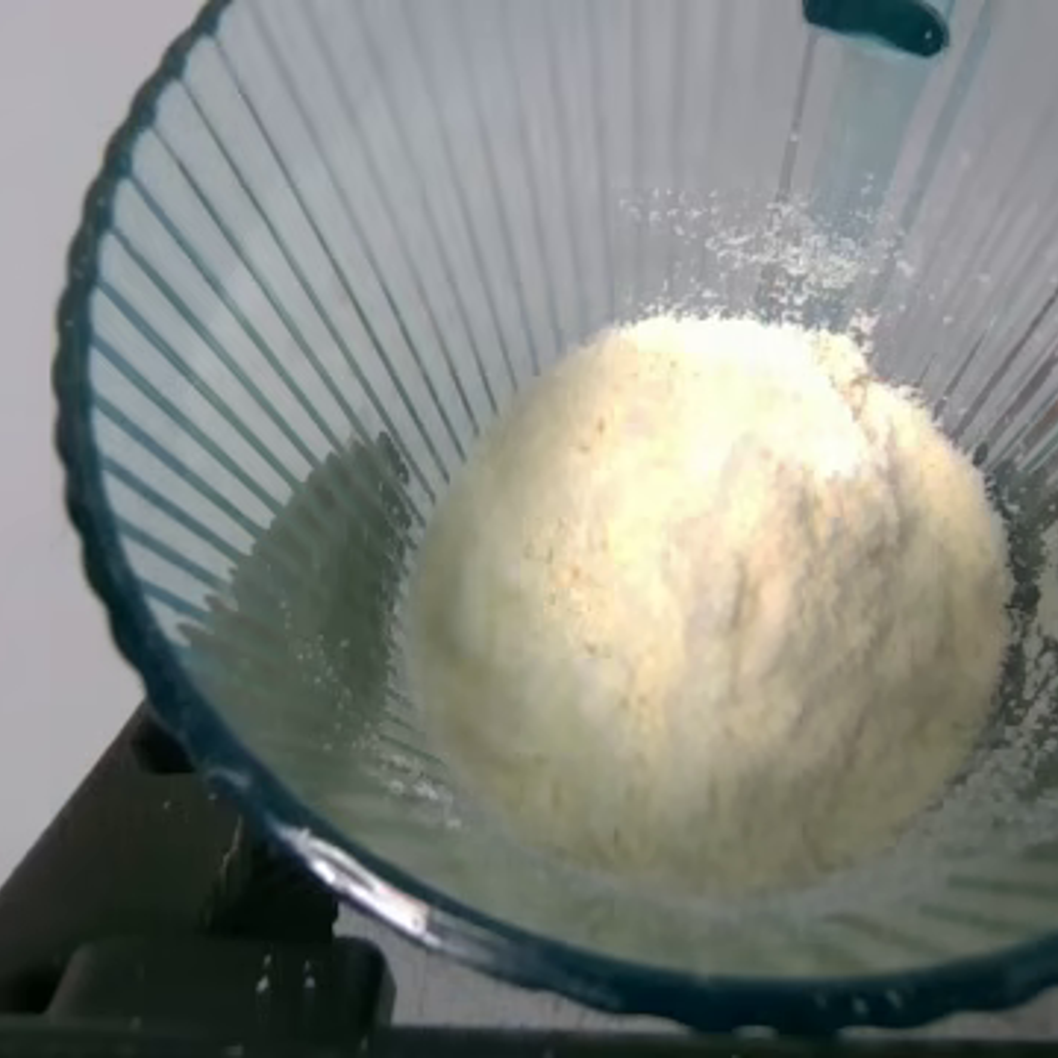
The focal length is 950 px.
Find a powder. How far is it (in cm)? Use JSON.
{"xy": [700, 601], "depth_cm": 12.4}
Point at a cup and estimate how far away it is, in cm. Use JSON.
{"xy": [762, 504], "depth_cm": 12.8}
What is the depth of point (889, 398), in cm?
13.7
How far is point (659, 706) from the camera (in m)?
0.12
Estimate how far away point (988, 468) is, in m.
0.13
